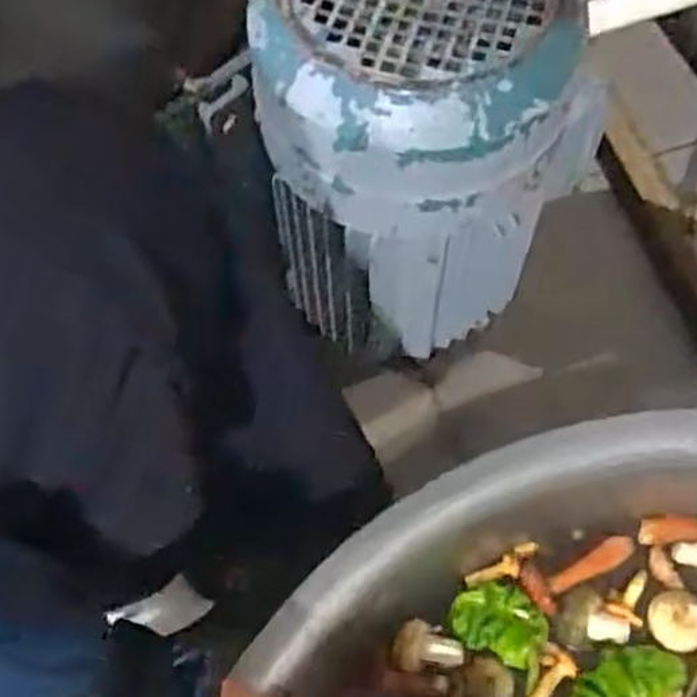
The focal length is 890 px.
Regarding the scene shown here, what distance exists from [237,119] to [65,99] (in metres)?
0.10

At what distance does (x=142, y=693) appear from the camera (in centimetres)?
31.0

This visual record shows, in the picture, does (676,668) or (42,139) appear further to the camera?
(42,139)

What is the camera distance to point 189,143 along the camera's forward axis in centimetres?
53.0

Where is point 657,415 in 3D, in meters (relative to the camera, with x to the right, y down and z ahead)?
(0.158, 0.035, 0.453)

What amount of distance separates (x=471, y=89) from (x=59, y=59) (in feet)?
0.79

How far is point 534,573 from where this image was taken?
1.572ft

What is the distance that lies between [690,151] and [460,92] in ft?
2.03

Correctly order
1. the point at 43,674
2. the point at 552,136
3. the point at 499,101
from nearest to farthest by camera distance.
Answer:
the point at 43,674, the point at 499,101, the point at 552,136

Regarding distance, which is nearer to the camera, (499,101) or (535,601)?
(499,101)

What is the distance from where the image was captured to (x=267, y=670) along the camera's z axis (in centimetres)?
39.4

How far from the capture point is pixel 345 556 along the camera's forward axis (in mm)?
417

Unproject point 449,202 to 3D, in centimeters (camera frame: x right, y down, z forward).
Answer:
(5.0, -7.2, 44.8)

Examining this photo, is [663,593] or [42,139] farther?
[42,139]

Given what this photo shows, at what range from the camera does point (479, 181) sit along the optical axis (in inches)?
17.24

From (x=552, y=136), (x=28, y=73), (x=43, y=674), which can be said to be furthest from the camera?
(x=28, y=73)

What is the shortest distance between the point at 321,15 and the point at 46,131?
183mm

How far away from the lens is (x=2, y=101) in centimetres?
51.3

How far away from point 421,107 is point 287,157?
88 millimetres

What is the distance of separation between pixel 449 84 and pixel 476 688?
298 mm

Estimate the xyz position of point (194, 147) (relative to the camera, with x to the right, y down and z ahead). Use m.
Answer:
(-0.089, -0.116, 0.530)

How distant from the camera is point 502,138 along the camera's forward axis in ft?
1.37

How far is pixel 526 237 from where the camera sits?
22.93 inches
